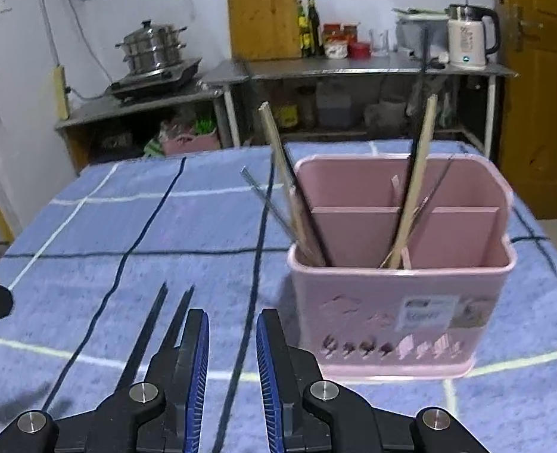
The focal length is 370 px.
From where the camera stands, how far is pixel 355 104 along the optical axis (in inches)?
62.58

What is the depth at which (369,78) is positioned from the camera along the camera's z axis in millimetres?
1539

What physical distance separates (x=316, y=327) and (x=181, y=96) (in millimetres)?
1184

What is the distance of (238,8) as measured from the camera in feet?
4.714

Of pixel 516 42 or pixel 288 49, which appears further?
pixel 288 49

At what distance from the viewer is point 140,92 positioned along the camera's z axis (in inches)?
50.10

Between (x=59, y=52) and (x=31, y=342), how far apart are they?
58.03 inches

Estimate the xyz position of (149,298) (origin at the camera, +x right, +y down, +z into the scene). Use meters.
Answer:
(-0.134, 0.076, 0.363)

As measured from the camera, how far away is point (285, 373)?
0.086 m

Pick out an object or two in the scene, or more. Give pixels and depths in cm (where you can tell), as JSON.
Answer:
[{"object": "pink holder", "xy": [402, 301], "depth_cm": 21.6}, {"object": "table", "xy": [530, 396]}]

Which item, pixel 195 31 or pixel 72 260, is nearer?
pixel 72 260

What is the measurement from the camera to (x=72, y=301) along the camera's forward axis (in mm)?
365

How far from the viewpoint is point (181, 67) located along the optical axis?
4.328ft

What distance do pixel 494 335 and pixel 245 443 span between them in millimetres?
225

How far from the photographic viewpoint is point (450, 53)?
3.782 feet

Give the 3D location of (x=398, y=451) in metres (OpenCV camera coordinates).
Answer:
(0.028, 0.048, 0.066)

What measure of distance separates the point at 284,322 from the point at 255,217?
178 millimetres

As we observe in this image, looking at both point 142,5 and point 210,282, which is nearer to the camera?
point 210,282
